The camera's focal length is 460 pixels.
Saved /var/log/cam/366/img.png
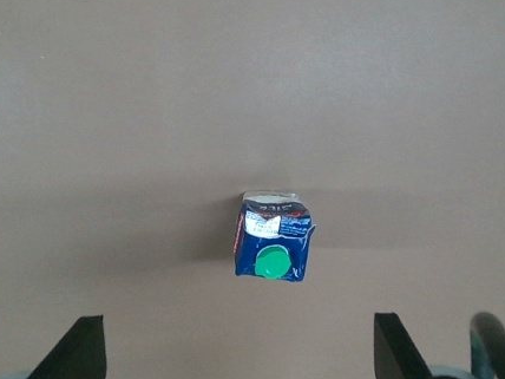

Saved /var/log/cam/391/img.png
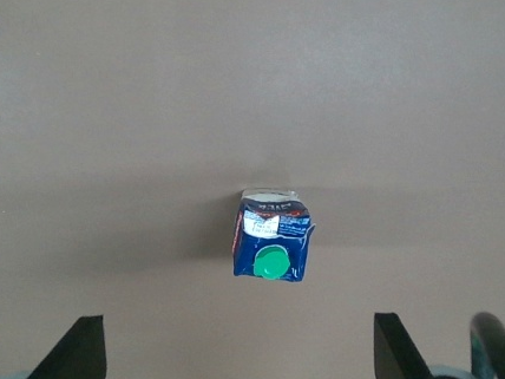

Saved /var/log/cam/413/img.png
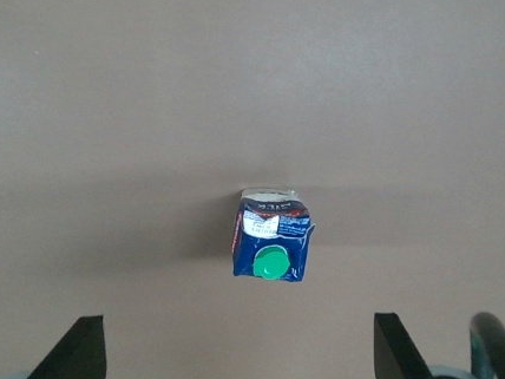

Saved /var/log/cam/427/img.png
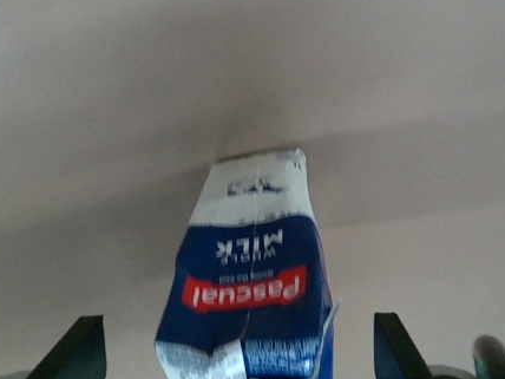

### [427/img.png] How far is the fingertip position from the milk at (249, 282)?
Around 4.0 centimeters.

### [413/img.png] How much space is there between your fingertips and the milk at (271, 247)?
Around 26.3 centimeters.

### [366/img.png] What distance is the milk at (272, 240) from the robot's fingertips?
Around 27.1 centimeters.

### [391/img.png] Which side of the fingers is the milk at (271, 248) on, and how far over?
Right: 1.6 centimeters.

